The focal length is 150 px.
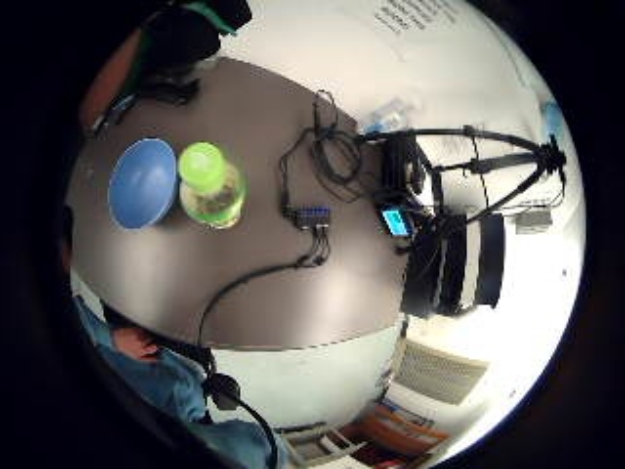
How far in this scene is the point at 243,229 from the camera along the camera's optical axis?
26.1cm

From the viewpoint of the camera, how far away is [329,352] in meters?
1.384

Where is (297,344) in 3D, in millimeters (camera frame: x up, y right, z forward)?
(-296, -48, 300)

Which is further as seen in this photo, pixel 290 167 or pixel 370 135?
pixel 370 135

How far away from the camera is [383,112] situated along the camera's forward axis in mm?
361

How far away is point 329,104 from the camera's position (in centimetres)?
38.7

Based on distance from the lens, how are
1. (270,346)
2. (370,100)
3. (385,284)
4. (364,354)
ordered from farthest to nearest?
(364,354) → (385,284) → (370,100) → (270,346)

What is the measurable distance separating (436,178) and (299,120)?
64.1cm

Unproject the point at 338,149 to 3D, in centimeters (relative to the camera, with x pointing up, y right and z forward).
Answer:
(22.5, 6.4, 40.1)

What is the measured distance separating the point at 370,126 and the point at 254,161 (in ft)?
1.187

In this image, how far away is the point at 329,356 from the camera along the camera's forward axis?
138.3cm

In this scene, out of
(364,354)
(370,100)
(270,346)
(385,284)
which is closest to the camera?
(270,346)

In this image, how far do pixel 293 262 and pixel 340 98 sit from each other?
0.504 m

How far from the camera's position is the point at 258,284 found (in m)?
0.269

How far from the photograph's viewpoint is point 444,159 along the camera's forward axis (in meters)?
0.466

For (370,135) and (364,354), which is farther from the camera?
(364,354)

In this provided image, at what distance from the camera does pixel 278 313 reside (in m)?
0.285

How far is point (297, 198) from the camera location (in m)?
0.326

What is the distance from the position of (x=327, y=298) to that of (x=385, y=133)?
49.8cm

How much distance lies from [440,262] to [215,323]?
1.256 meters

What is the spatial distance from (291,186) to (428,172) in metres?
0.628

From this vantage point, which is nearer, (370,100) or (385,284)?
(370,100)

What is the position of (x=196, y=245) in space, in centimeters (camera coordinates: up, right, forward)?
(-3.4, -21.4, 21.3)
